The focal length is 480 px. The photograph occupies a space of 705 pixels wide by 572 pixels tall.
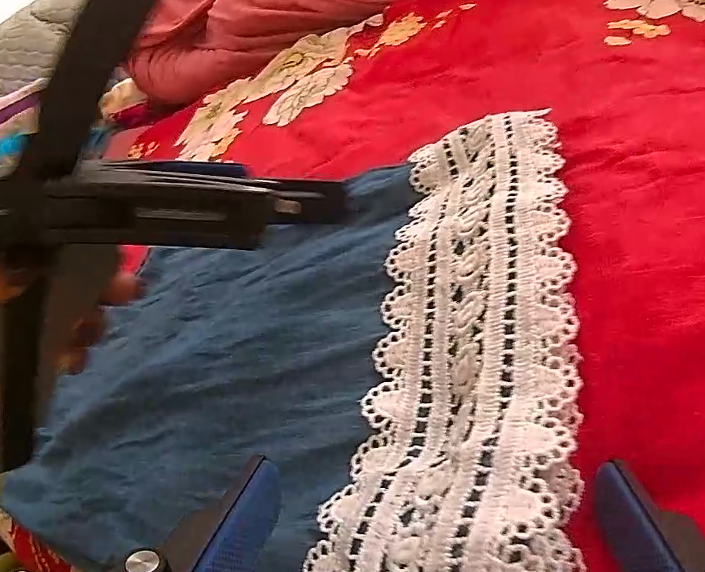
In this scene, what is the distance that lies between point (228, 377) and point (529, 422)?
0.424 ft

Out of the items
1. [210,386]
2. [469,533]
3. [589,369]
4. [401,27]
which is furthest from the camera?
[401,27]

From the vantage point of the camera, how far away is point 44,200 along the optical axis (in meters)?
0.133

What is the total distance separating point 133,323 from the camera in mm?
308

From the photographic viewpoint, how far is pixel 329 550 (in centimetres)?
11.4

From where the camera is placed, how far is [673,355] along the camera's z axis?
10.5 cm

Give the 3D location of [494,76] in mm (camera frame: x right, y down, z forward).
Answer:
(91, -146, 298)

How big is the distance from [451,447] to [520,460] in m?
0.025

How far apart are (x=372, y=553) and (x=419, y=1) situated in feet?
1.957

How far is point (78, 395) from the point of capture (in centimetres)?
29.6

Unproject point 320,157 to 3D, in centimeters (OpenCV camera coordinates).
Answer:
(-2.6, -9.6, 35.4)

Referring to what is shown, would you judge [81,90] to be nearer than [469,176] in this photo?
Yes

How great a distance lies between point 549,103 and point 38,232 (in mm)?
243

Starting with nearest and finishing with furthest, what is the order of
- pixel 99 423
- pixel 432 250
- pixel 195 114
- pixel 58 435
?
pixel 432 250 → pixel 99 423 → pixel 58 435 → pixel 195 114

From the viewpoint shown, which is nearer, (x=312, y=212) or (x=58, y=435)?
(x=312, y=212)

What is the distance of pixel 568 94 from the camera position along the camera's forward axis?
230mm

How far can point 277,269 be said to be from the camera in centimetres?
23.3

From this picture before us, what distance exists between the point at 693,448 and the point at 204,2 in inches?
39.33

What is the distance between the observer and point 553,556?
0.083m

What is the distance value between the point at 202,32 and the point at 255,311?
0.858 m

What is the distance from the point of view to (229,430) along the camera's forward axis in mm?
178

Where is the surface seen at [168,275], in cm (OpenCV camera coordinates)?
(-12.8, -1.0, 31.8)

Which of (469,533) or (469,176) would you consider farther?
(469,176)
